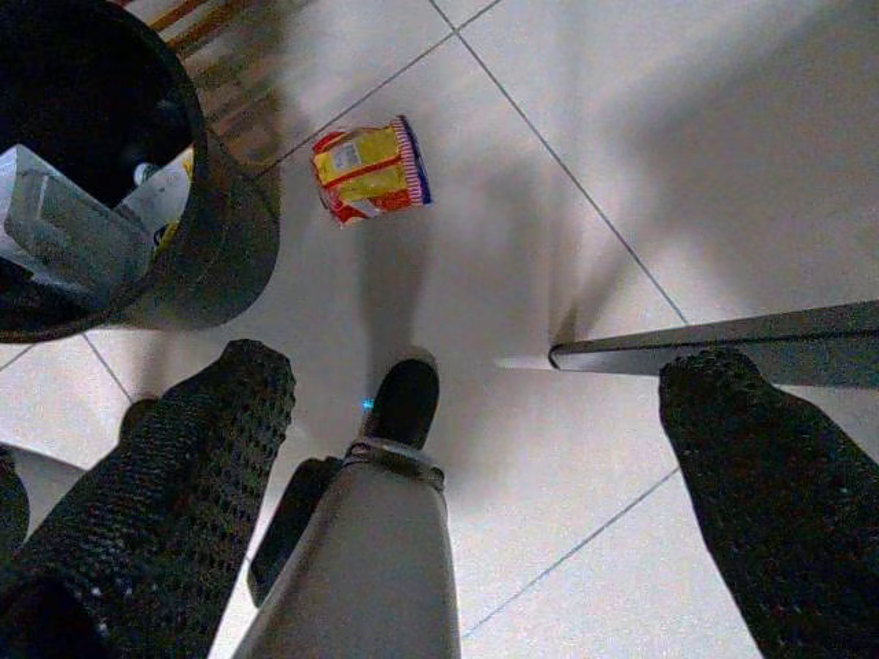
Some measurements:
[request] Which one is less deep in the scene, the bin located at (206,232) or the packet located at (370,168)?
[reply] bin
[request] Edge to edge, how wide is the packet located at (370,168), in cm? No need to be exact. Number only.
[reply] 11
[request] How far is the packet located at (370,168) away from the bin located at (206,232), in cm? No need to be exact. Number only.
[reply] 22
